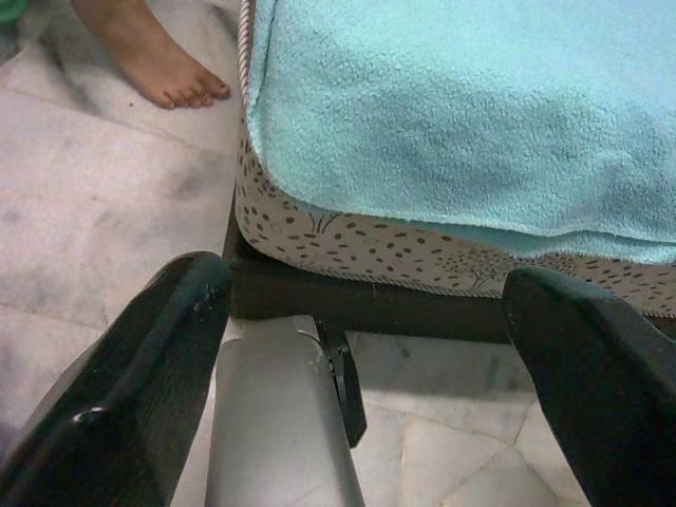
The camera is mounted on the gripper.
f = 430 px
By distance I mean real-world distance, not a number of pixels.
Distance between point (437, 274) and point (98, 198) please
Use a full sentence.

The actual distance between point (437, 274) and point (98, 198) is close to 19.5in.

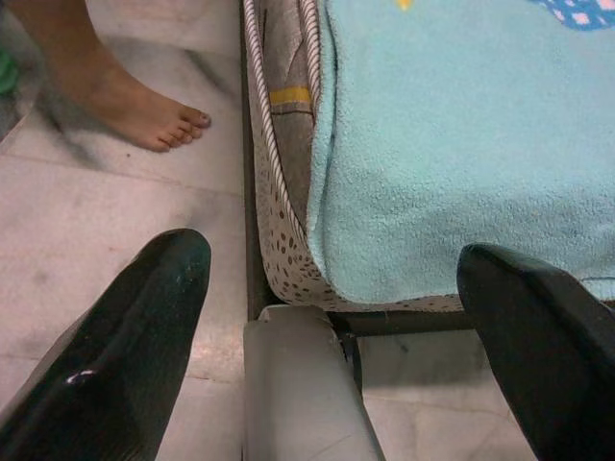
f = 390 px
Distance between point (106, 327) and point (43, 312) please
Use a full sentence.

The actual distance between point (106, 327) and point (43, 312) is close to 24.1in.

